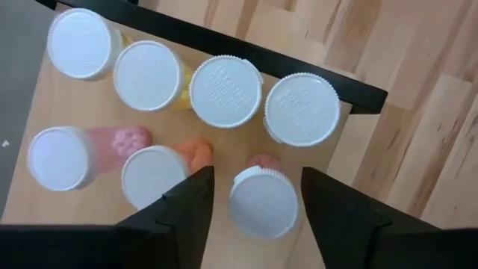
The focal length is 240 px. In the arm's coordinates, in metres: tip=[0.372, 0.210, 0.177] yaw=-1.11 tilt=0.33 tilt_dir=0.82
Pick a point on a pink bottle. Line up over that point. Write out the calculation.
Pink bottle: at (75, 153)
Spot straight below the gripper: (262, 178)
Error right in the picture ≈ -0.074 m
Error up in the picture ≈ 0.012 m
Picture right, in the arm's axes = (cos(yaw), sin(yaw)) = (cos(-1.11), sin(-1.11)) = (0.445, -0.896)
Picture up, in the arm's axes = (-sin(yaw), cos(yaw)) = (0.896, 0.445)
Move = error right × picture right + error up × picture up = -0.074 × (0.445, -0.896) + 0.012 × (0.896, 0.445) = (-0.022, 0.072) m
New position = tip + move = (0.372, 0.210) + (-0.022, 0.072) = (0.350, 0.282) m
Length of the move = √((-0.022)² + 0.072²) = 0.075 m
Lined up already (within 0.02 m)? 0.075 ≥ 0.02, so no
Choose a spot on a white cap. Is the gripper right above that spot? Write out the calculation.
White cap: at (226, 82)
Spot straight below the gripper: (262, 178)
Error right in the picture ≈ -0.012 m
Error up in the picture ≈ 0.039 m
Picture right, in the arm's axes = (cos(yaw), sin(yaw)) = (cos(-1.11), sin(-1.11)) = (0.445, -0.896)
Picture up, in the arm's axes = (-sin(yaw), cos(yaw)) = (0.896, 0.445)
Move = error right × picture right + error up × picture up = -0.012 × (0.445, -0.896) + 0.039 × (0.896, 0.445) = (0.030, 0.028) m
New position = tip + move = (0.372, 0.210) + (0.030, 0.028) = (0.402, 0.238) m
Length of the move = √(0.030² + 0.028²) = 0.041 m
Lined up (within 0.02 m)? 0.041 ≥ 0.02, so no
